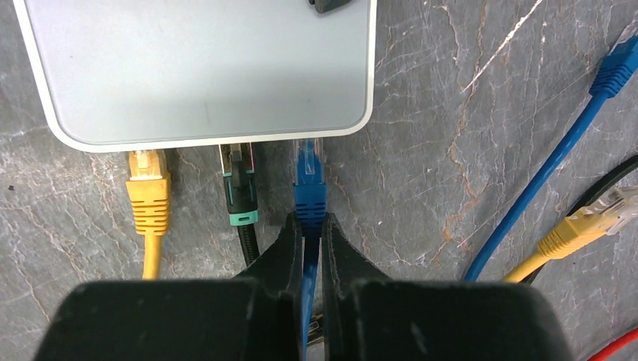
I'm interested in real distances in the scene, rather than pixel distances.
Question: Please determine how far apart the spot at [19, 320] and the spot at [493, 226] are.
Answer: My estimate is 23.8 cm.

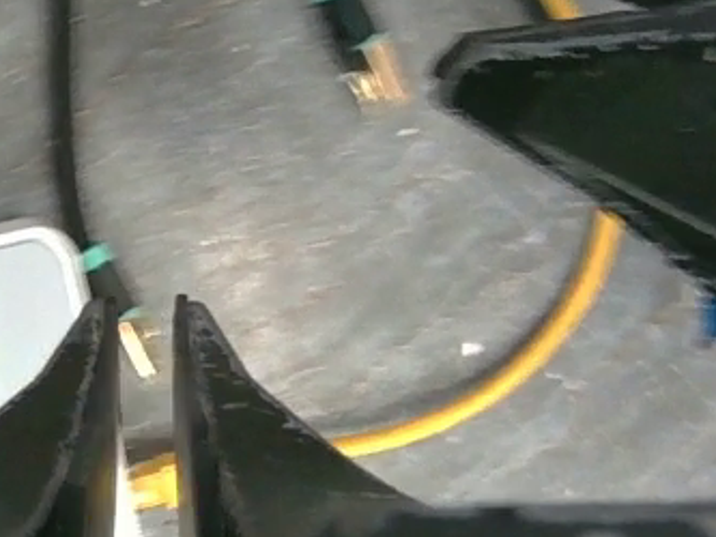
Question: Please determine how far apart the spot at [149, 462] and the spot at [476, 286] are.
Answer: My estimate is 11.7 cm.

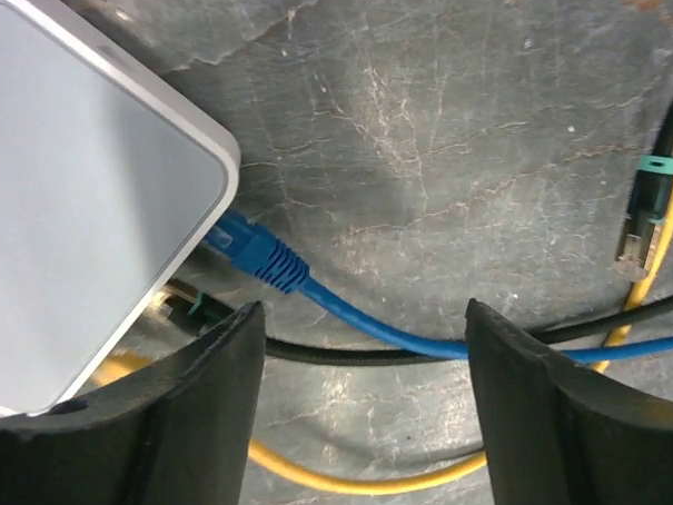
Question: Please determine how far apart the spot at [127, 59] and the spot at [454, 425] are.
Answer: My estimate is 20.2 cm.

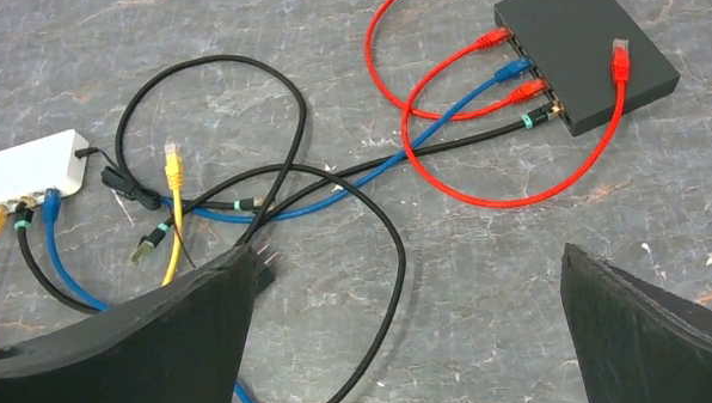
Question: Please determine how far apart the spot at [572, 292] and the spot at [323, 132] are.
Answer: My estimate is 40.5 cm.

